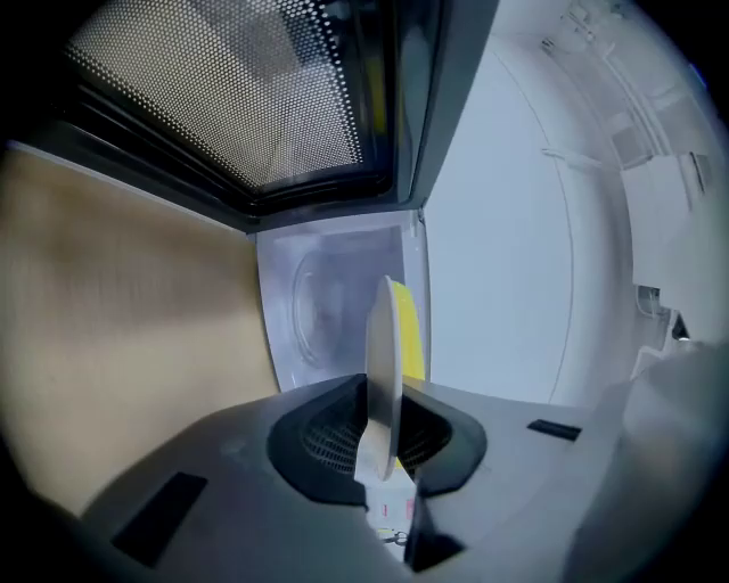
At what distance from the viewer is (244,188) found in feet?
0.413

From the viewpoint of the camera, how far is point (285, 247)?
0.218 metres

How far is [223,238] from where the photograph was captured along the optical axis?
0.520ft

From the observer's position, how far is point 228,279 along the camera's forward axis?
16.6 cm

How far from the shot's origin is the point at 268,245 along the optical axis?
0.209 metres

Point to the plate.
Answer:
(381, 376)

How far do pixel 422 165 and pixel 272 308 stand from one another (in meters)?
0.236

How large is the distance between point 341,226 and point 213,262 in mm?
149

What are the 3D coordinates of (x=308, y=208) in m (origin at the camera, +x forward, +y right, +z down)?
(0.162, -0.060, -0.083)

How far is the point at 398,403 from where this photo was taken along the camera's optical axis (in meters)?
0.080

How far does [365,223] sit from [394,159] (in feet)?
0.293

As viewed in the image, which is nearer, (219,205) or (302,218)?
(219,205)

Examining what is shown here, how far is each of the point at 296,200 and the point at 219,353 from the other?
6.99 inches

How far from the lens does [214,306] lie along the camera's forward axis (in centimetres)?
14.4

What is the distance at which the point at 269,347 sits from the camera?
0.224 metres

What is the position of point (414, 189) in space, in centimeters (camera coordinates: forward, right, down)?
(13.9, 4.2, -9.0)

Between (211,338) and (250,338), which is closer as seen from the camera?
(211,338)

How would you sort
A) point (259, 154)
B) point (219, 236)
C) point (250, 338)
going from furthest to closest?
point (250, 338), point (219, 236), point (259, 154)

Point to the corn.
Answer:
(408,330)
